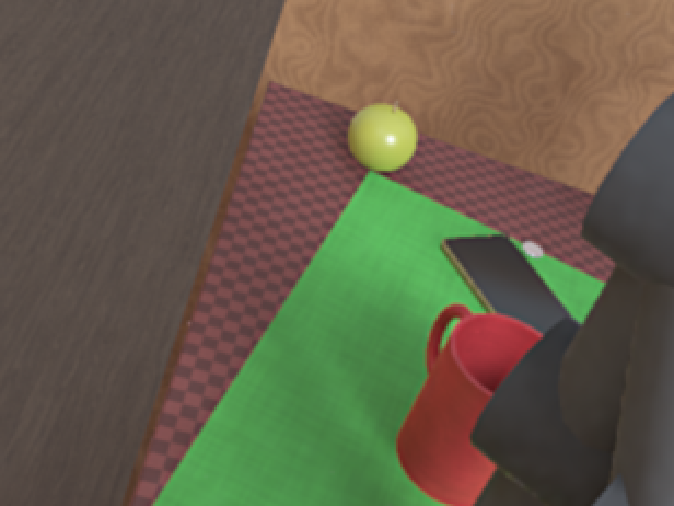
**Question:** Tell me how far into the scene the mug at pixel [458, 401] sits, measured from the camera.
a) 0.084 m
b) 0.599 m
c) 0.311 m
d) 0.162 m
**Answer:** b

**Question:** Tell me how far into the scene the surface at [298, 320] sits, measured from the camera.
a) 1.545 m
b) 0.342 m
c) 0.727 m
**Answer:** c

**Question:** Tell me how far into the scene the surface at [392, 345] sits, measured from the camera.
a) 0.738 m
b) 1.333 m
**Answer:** a

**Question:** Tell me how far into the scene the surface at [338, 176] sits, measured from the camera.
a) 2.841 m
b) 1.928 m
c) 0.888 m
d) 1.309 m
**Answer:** c

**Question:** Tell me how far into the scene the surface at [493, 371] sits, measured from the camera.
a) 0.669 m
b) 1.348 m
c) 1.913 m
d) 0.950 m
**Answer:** a

